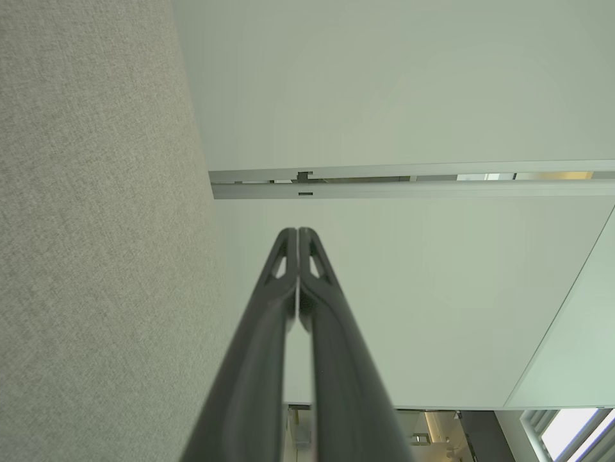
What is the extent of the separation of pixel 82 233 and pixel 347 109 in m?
0.56

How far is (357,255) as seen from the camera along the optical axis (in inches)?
33.63

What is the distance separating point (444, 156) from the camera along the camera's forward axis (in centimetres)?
68.7

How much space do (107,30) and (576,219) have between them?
96.9cm

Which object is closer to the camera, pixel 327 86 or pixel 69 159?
pixel 69 159

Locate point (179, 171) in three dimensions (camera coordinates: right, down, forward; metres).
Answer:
(-0.135, -0.063, 0.320)

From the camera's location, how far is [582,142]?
0.67m

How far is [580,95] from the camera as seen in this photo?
2.036ft

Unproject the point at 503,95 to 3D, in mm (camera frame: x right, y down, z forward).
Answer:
(389, -269, 621)

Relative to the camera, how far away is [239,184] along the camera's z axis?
764 mm

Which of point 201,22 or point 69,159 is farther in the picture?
point 201,22

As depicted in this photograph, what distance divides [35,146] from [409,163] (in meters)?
0.67

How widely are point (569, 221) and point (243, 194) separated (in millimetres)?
788

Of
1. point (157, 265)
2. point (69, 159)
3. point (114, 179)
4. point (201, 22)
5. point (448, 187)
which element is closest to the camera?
point (69, 159)

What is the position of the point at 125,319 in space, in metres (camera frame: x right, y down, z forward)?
(-0.138, 0.067, 0.231)

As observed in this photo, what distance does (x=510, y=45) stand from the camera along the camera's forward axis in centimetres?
57.5

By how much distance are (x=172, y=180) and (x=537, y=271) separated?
0.92m

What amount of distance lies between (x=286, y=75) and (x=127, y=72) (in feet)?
1.39

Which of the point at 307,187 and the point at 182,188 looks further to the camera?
the point at 307,187

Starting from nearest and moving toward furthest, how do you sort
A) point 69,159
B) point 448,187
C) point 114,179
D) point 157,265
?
point 69,159
point 114,179
point 157,265
point 448,187

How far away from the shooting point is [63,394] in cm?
17.5

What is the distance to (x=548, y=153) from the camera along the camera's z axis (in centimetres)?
68.3

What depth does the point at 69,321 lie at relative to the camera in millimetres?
179
